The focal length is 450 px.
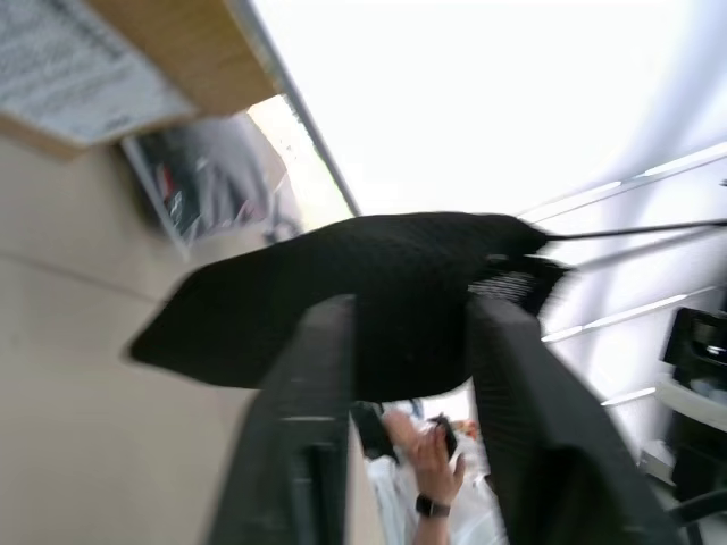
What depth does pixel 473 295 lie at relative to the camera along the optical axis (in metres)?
0.109

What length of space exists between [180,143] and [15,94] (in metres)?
0.120

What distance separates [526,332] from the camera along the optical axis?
7.8cm

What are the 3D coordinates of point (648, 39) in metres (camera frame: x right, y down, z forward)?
(0.557, -0.460, 0.862)

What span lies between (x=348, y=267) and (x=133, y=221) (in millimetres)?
241

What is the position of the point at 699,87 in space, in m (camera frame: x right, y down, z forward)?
(0.748, -0.415, 0.982)

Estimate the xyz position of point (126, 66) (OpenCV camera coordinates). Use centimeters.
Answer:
(-10.8, -9.5, 20.2)

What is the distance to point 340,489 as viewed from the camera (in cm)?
6.4

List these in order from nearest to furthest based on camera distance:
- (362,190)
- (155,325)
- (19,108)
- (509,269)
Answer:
(509,269)
(155,325)
(19,108)
(362,190)

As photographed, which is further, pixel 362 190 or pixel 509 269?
pixel 362 190

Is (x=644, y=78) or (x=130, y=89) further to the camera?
(x=644, y=78)

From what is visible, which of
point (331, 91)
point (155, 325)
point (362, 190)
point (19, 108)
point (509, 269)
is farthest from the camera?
point (362, 190)

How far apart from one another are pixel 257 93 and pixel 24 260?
0.142 meters

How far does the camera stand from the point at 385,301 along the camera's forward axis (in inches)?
4.36

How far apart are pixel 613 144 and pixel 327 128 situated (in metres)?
0.711

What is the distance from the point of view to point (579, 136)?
1054 mm

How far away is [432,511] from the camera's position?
3.036ft

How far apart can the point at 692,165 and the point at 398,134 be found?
33.16 inches

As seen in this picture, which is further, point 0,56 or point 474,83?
point 474,83

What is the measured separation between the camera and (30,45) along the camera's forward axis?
17.7 cm

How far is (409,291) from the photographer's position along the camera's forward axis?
11.0 centimetres

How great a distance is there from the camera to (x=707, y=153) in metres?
1.168

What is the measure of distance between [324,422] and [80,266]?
23.0 cm
